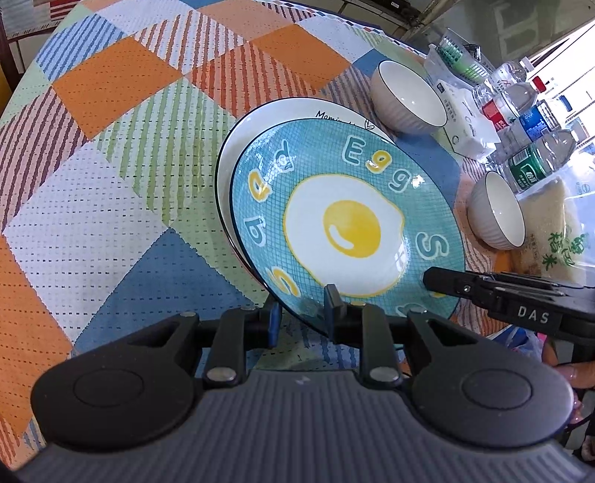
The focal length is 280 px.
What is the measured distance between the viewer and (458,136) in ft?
1.275

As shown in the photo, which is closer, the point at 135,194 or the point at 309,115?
the point at 135,194

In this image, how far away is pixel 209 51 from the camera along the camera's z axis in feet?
0.917

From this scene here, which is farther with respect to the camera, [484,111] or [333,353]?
[484,111]

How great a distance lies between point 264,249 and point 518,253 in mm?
421

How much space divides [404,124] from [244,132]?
212mm

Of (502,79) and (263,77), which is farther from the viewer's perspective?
(502,79)

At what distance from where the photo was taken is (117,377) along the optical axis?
49 mm

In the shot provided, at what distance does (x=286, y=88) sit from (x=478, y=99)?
1.352 feet

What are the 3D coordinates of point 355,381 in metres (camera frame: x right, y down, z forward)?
(0.013, 0.037, 0.059)

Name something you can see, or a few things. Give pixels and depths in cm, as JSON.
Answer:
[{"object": "tissue pack", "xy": [465, 119], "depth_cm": 37.5}, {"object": "chequered bench", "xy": [111, 148], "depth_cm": 19.7}, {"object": "white plate", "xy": [238, 148], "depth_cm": 19.1}, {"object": "teal plate", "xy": [346, 226], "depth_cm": 21.0}]

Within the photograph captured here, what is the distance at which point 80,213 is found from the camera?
0.171 metres

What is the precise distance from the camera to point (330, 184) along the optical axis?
0.219m

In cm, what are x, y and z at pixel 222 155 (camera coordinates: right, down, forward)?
(-5.4, -5.1, 18.1)

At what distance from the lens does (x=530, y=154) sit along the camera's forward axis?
0.324 m

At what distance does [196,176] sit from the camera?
22.2cm

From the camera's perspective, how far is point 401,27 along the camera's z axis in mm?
1085

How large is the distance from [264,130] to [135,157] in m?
0.116
